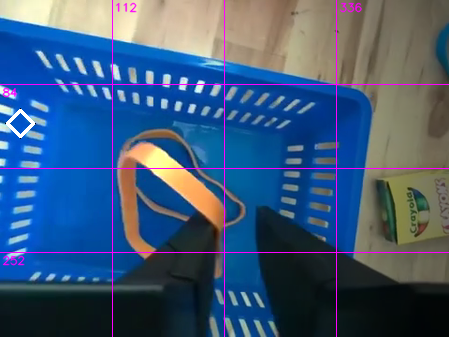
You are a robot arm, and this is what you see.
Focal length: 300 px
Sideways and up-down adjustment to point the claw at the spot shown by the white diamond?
left 3.6 in, up 1.2 in
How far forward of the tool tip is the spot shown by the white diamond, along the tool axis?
around 1.3 in
